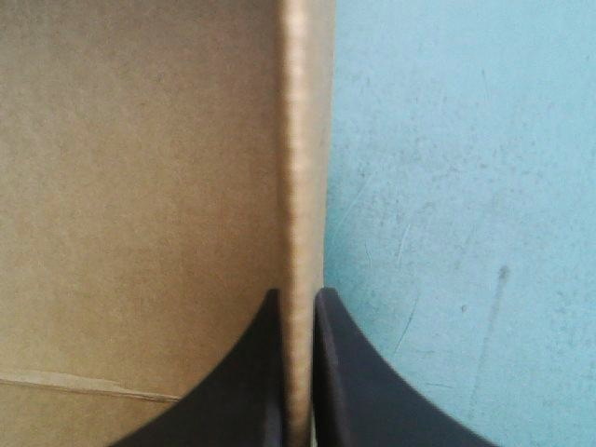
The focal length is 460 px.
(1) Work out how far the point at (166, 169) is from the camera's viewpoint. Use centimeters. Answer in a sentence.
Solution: Seen from the camera, the point at (166, 169) lies at a depth of 16.1 cm.
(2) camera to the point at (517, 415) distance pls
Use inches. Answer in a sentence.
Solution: Along the camera's viewing axis, the point at (517, 415) is 12.4 in out.
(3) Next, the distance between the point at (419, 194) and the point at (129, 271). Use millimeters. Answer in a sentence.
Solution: A straight line from the point at (419, 194) to the point at (129, 271) would be 227 mm long.
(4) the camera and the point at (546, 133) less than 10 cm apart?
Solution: no
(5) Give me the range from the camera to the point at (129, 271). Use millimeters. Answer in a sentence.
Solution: Relative to the camera, the point at (129, 271) sits at a depth of 172 mm.
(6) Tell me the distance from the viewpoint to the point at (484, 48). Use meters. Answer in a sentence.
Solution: The z-distance from the camera to the point at (484, 48) is 0.345 m.
